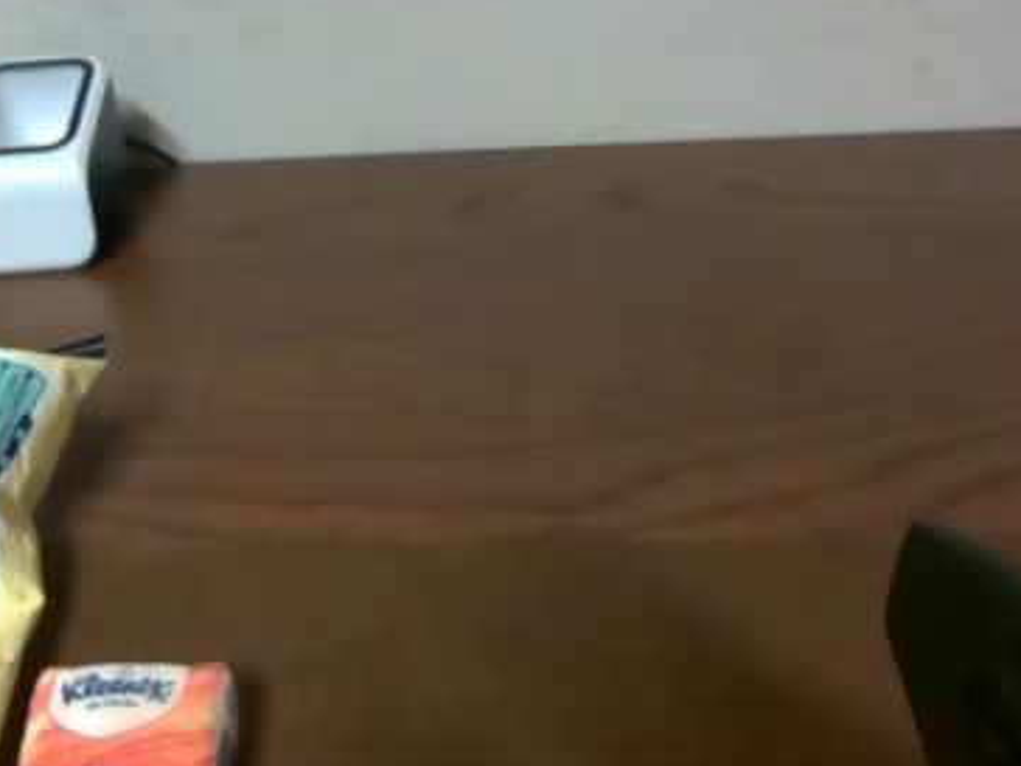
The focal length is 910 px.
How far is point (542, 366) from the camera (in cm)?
40.3
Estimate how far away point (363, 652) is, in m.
0.281
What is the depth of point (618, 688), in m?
0.265
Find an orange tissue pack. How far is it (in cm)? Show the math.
Pixel: (127, 722)
Endpoints: (26, 729), (234, 729)
Apparent size = 234 − 26 = 208 px
Real size ≈ 5.2 cm
Depth = focal length × real size ÷ apparent size = 910 × 5.2 ÷ 208 = 22.8 cm
